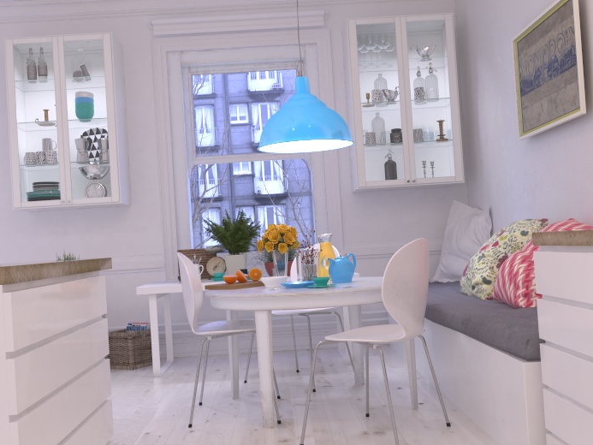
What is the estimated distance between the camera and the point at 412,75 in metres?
5.82

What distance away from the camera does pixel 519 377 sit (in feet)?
8.95

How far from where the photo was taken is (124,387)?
15.9 ft

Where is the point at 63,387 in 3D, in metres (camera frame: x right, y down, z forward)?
(-0.72, 0.51, 2.32)

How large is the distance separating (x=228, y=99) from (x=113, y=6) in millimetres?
1193

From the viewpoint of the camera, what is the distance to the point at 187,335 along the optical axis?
611 centimetres

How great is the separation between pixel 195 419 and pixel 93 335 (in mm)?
1293

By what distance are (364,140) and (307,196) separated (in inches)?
148

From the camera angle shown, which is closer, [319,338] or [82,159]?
[82,159]

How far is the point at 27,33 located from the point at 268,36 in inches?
77.0

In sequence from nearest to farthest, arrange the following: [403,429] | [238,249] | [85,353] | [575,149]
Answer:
[85,353] → [403,429] → [575,149] → [238,249]

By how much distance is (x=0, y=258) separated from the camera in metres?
6.09

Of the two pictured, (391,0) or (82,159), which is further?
(391,0)

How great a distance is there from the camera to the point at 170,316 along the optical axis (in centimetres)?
579

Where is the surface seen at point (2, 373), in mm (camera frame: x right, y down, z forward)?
(-726, 372, 1860)

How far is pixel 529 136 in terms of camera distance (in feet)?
14.7

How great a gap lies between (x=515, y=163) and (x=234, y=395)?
234 centimetres

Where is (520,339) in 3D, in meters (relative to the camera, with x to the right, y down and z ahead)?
(0.80, 0.42, 2.72)

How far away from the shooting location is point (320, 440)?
3.27 metres

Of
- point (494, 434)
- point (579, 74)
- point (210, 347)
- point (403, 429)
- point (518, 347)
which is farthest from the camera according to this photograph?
point (210, 347)

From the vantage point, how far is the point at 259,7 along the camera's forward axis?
619 cm

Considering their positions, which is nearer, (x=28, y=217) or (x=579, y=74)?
(x=579, y=74)

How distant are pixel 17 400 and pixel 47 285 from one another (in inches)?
16.3
